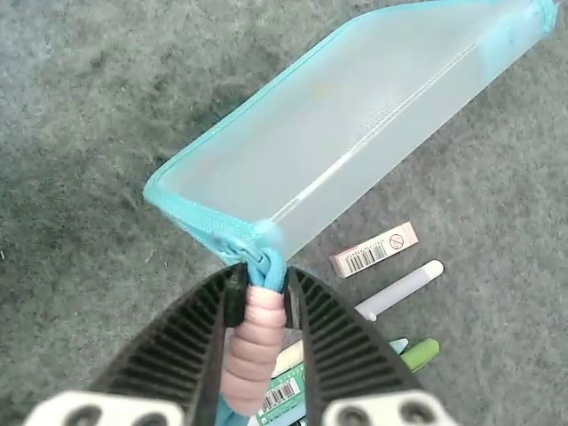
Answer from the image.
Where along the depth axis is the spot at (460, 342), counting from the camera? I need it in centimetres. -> Around 29.1 cm
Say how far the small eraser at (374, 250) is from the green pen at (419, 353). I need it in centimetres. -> Around 7.9 cm
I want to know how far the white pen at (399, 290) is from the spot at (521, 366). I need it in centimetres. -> Around 11.8 cm
